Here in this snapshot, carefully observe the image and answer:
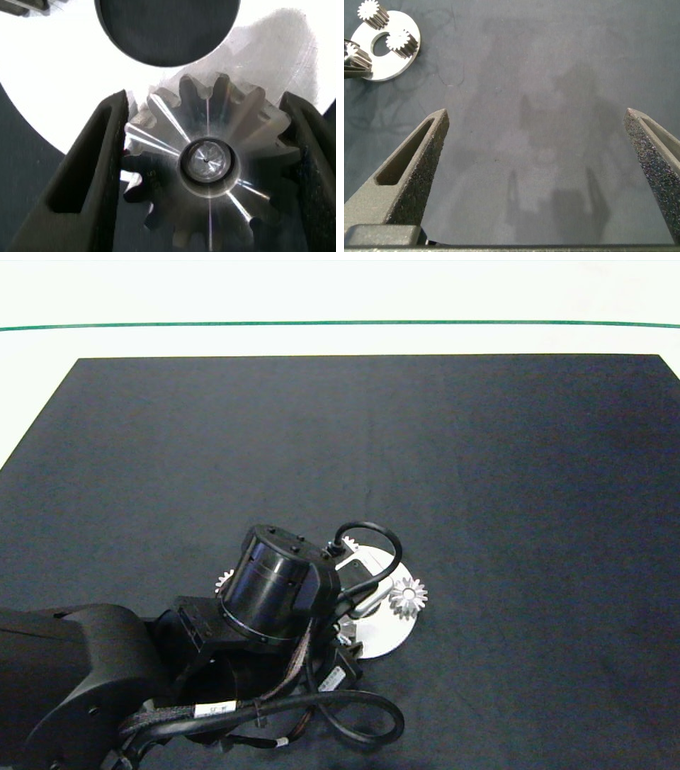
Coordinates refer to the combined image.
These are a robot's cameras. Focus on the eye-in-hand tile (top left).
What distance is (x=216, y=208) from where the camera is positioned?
0.334 feet

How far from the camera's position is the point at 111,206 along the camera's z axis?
0.090 metres

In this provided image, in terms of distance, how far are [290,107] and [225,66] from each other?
0.026 m

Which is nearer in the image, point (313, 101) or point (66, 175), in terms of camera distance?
point (66, 175)

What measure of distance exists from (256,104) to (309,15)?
0.042 meters

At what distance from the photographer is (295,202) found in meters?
0.130

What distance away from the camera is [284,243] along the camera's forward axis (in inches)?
5.33

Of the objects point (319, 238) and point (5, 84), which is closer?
point (319, 238)

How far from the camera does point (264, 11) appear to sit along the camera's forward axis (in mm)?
119

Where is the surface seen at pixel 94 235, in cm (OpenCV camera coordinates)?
(-1.5, 2.2, 7.3)

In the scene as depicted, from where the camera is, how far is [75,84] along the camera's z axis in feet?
0.418

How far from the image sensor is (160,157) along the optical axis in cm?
10.4

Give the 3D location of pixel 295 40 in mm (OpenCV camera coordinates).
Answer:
(43, -29, 120)

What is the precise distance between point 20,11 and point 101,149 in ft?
0.204

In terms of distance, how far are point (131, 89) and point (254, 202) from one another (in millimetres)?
56

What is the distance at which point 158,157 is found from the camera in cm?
10.4

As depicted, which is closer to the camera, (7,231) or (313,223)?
(313,223)

